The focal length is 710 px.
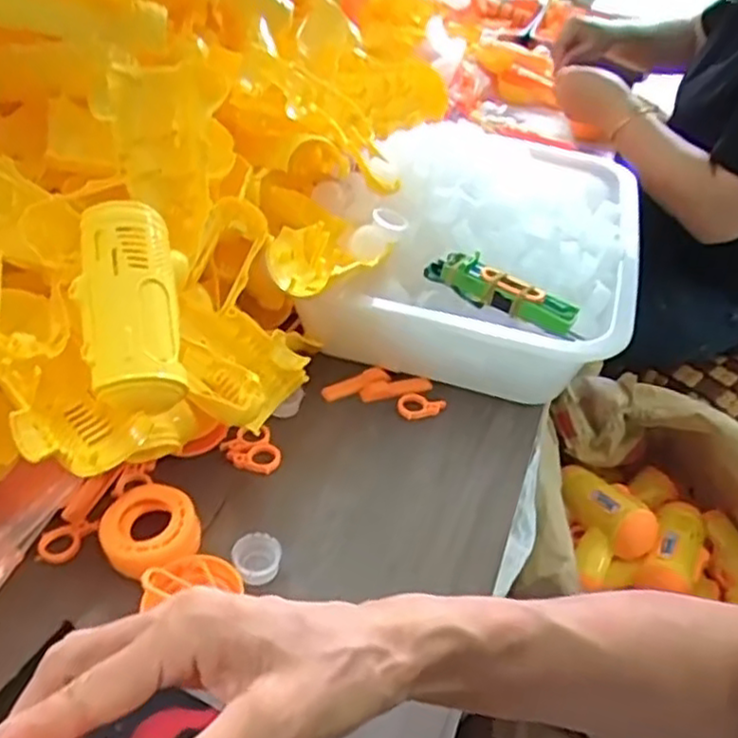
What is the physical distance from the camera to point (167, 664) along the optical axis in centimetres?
23.1

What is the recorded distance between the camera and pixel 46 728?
216mm

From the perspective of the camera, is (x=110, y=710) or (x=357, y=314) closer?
(x=110, y=710)

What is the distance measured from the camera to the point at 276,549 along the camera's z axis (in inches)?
17.84

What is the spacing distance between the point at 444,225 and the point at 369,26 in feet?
1.60

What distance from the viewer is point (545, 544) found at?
664 mm

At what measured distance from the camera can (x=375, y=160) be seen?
0.62 meters

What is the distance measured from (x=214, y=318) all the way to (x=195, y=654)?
11.82 inches

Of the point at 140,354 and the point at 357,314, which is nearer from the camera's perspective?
the point at 140,354

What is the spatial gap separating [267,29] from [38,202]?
0.35 metres

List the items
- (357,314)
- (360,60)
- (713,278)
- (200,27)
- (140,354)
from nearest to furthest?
(140,354) < (357,314) < (200,27) < (360,60) < (713,278)

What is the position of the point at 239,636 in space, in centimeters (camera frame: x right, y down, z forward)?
(-4.3, 9.0, 23.8)

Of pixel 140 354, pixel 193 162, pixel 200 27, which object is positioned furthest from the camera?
pixel 200 27

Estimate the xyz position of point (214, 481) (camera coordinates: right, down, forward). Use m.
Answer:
(-0.110, 0.080, 0.506)

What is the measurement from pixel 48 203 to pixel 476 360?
320mm

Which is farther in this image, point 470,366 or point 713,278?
point 713,278

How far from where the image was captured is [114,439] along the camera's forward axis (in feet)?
1.40

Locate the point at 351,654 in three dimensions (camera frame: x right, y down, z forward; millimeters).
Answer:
(-6, 99, 246)

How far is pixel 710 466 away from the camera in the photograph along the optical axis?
2.778 ft

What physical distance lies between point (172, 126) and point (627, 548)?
60.3 centimetres

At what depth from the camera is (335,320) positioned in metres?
0.58

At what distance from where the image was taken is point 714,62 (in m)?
0.90

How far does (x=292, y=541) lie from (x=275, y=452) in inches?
3.04
